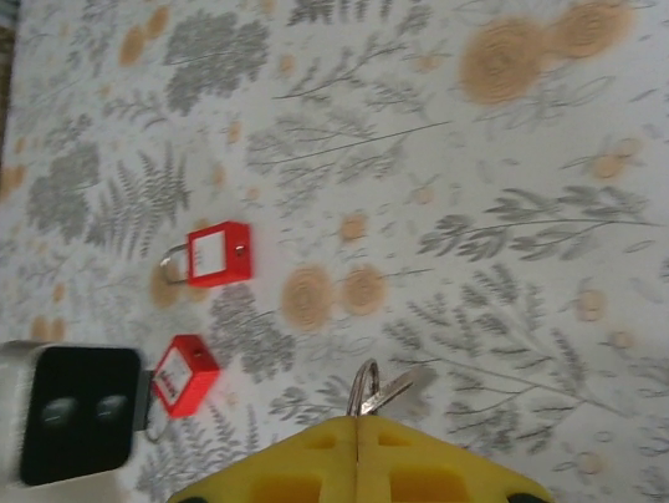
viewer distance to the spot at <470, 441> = 233 mm.
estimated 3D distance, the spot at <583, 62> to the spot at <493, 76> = 43 mm.
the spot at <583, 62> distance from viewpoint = 223 mm.
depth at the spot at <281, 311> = 315 mm.
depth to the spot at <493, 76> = 249 mm.
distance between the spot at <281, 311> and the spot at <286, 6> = 215 mm.
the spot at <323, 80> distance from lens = 317 mm.
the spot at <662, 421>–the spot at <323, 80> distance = 261 mm.
